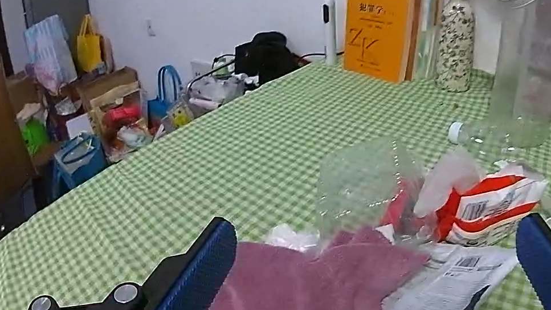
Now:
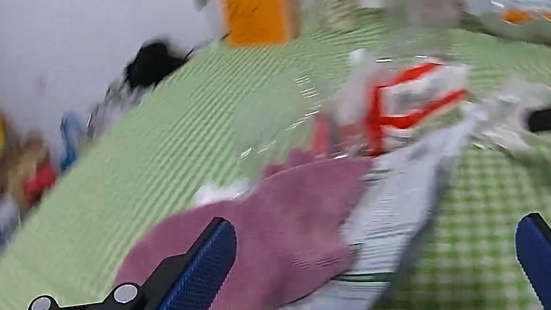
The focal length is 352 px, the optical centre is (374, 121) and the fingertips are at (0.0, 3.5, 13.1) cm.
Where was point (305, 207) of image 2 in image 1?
[359, 280]
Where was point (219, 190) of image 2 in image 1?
[293, 234]
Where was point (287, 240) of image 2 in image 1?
[335, 303]
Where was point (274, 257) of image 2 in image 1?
out of view
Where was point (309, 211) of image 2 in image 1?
[361, 283]
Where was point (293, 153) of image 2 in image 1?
[364, 228]
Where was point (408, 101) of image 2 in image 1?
[481, 210]
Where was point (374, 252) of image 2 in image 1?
out of view
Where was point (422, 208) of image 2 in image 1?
out of view
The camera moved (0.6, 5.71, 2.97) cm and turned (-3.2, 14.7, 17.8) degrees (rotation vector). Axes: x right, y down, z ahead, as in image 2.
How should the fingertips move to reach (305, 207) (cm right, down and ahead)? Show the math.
Match in image 1: (359, 280)
Lens distortion: too large to triangulate
Estimated depth ~ 21.1 cm
Right of the camera ~ -4.3 cm
Down from the camera ~ 5.4 cm
From the fingertips = (right, down, depth) - fingertips = (-4.3, 5.4, 21.1) - (0.0, 3.5, 13.1) = (-4.3, 1.9, 8.0) cm
If I closed now, would that point be between the fingertips? no
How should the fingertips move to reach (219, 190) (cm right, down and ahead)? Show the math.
Match in image 1: (293, 234)
Lens distortion: significant, but it mostly cancels in the depth
Corrected for the turn = (293, 234) rotated by (3.2, -14.7, -17.8) degrees = (234, 256)
Parallax in y = 256 - 190 = 66 px
Pixels from centre = 256 - 121 = 135 px
Depth = (focal length * move down - pixels from centre * move ahead) / parallax = (352 * 5.71 - 135 * 2.97) / 66 = (2009.92 - 400.95) / 66 = 1608.97 / 66 = 24.4 cm
Right of the camera ~ -11.7 cm
Down from the camera ~ 5.2 cm
From the fingertips = (right, down, depth) - fingertips = (-11.7, 5.2, 24.4) - (0.0, 3.5, 13.1) = (-11.7, 1.7, 11.3) cm
If I closed now, would that point be between the fingertips? no
